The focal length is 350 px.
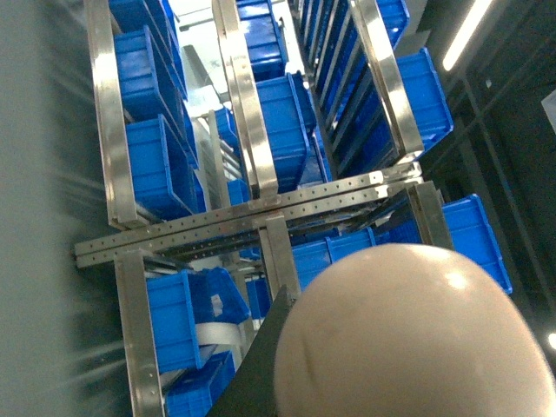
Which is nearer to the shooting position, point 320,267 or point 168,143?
point 320,267

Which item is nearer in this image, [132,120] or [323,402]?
[323,402]

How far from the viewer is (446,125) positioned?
1.310 meters

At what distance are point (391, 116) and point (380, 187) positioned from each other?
27.0 cm

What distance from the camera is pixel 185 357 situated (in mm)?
1238

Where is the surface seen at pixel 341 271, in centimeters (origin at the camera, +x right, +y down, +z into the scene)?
(1.3, 1.3, 8.1)

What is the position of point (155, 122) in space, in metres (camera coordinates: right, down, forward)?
(-0.547, -0.400, 1.471)

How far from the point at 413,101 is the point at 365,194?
16.14 inches

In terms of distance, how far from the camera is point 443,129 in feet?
4.385

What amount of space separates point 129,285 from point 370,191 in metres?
0.982

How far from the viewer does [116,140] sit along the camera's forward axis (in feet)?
4.623

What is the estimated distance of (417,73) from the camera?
138.8 cm

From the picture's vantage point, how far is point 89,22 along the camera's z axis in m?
1.516

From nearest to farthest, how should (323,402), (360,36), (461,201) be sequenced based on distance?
(323,402)
(461,201)
(360,36)

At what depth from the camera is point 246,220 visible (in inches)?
55.87

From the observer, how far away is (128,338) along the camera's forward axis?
1210 mm

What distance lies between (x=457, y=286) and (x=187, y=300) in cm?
128.6

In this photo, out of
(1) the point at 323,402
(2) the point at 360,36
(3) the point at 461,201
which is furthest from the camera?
(2) the point at 360,36

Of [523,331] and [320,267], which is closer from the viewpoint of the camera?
[523,331]

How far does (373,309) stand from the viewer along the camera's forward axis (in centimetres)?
6.9

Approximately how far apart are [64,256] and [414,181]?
147.7 centimetres

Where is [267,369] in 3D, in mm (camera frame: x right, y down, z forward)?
(-4, 34, 78)

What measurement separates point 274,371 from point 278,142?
52.80 inches
